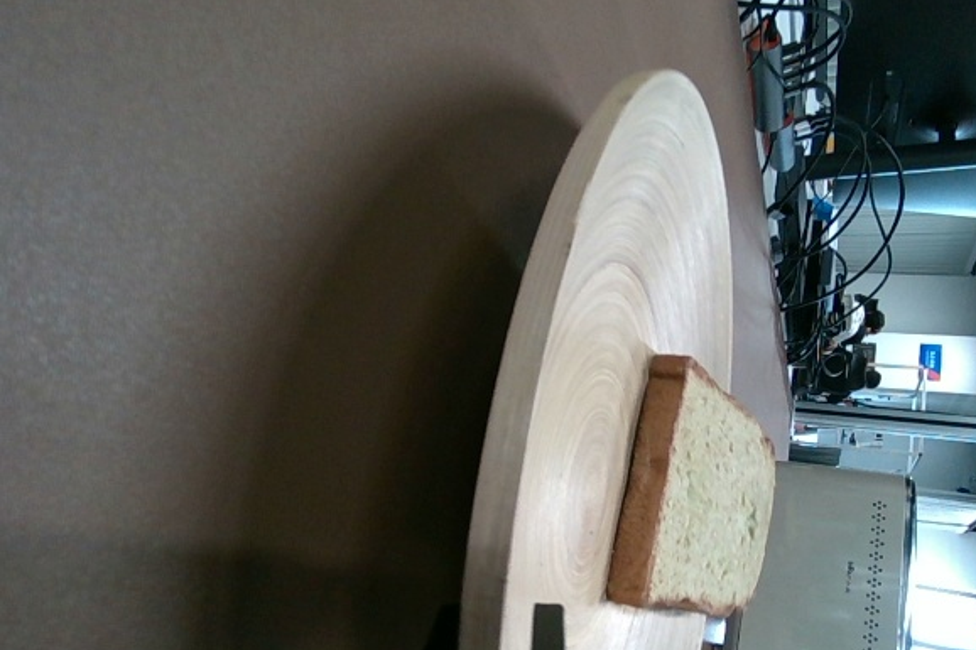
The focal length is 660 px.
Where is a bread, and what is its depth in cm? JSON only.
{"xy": [693, 532], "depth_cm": 29.7}
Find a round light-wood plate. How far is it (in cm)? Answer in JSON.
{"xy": [628, 274], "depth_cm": 24.1}
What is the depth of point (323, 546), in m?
0.149
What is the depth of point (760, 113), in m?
0.662
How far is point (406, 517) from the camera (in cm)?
17.7
